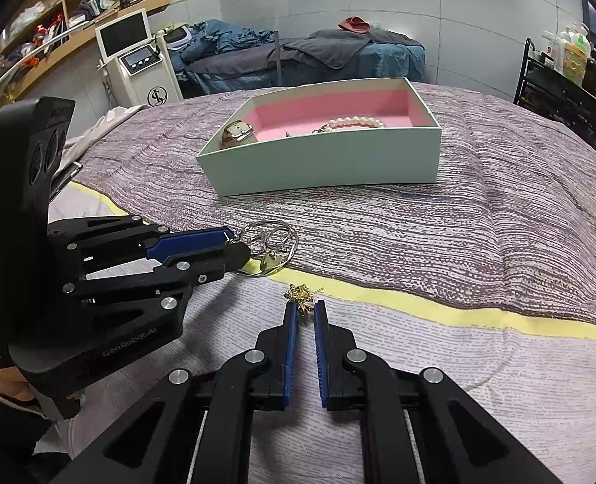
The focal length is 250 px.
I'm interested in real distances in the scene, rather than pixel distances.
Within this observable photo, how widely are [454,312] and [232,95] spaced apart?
566 millimetres

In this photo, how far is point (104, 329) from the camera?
0.067 meters

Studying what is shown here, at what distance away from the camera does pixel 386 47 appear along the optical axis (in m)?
0.652

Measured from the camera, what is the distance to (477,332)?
9.4 centimetres

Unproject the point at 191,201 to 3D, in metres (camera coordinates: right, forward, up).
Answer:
(-0.109, 0.236, 0.041)

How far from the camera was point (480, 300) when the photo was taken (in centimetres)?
10.4

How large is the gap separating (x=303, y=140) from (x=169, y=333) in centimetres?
14.8

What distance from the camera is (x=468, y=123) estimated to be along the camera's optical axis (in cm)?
22.0

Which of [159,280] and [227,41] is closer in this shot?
[159,280]

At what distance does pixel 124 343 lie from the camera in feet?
0.226

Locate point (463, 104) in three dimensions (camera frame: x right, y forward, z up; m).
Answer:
(0.237, 0.258, 0.202)

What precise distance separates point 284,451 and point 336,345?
0.056 m

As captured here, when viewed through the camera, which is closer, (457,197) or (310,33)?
(457,197)

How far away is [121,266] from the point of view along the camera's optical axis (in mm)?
191

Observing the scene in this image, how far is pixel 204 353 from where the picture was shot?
124mm

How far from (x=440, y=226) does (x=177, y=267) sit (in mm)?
158

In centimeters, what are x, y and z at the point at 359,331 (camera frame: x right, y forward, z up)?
(3.0, 11.4, -4.4)

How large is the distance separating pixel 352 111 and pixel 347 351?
0.280 meters

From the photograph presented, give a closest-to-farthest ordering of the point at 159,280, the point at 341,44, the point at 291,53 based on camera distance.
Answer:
the point at 159,280, the point at 341,44, the point at 291,53

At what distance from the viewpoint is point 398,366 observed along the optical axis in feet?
0.316

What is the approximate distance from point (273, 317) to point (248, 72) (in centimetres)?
123.2

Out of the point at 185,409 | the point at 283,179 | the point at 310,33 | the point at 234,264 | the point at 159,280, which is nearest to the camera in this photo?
the point at 185,409

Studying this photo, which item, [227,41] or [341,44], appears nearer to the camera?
[341,44]
